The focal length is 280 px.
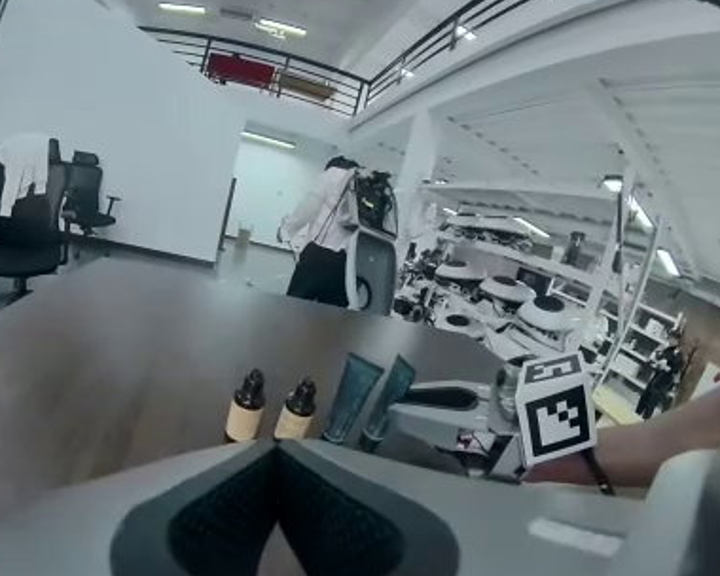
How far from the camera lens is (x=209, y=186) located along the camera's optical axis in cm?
301.8

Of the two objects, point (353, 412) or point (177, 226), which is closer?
point (353, 412)

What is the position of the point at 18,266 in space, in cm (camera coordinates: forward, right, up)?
(78.0, -168.1, 14.1)

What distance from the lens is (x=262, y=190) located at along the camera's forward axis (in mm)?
5361

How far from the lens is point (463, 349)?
857 mm

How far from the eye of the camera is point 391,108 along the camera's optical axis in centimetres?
348.4

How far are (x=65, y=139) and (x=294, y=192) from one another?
4.16 m

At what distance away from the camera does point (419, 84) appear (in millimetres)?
2768

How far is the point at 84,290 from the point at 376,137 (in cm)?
457.0

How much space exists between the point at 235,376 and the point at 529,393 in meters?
0.32

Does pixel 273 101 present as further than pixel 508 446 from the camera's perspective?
Yes

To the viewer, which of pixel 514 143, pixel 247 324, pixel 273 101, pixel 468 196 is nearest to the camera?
pixel 247 324

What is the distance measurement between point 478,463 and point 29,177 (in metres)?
2.29

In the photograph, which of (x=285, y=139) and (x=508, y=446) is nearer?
(x=508, y=446)

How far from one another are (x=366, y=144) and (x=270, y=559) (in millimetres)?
5340

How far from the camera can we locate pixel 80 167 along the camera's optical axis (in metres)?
2.03

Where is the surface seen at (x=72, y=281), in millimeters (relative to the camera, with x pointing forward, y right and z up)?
(354, -517, 19)

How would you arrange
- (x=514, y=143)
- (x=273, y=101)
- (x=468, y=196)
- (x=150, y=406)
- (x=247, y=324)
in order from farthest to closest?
(x=273, y=101) > (x=514, y=143) > (x=468, y=196) > (x=247, y=324) > (x=150, y=406)

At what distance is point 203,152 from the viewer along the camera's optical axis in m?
2.87

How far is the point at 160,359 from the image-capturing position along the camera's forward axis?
293mm

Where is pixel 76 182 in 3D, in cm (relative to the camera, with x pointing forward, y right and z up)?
(203.9, -298.6, 125.0)

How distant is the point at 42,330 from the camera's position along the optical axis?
8.51 inches

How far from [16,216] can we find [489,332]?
10.617ft
